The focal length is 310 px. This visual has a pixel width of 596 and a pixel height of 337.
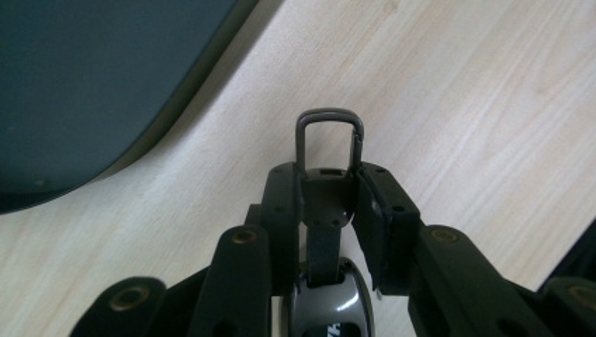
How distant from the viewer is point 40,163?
121 mm

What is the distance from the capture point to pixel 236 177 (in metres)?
0.132

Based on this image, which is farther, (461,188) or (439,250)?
(461,188)

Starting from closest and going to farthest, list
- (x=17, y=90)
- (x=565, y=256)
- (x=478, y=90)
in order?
1. (x=17, y=90)
2. (x=478, y=90)
3. (x=565, y=256)

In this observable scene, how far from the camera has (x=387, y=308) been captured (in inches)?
5.96

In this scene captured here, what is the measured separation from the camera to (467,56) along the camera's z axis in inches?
5.37

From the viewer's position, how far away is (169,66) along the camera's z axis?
4.78 inches

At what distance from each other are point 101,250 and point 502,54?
19.8 centimetres

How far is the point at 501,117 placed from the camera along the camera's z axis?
0.470 ft

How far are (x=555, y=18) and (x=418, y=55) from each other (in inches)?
2.69

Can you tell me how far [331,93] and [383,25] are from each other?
0.118 ft

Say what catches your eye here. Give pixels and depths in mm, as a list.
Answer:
- car key fob [319, 311]: 95 mm

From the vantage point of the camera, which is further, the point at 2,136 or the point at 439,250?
the point at 2,136

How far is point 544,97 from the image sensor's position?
144mm

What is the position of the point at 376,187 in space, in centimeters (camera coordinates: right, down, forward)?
(2.2, 0.5, 8.6)

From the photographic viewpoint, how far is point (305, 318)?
0.094m

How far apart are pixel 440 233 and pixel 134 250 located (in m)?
0.122

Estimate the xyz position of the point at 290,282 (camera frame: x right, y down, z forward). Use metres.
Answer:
(-0.002, 0.029, 0.076)
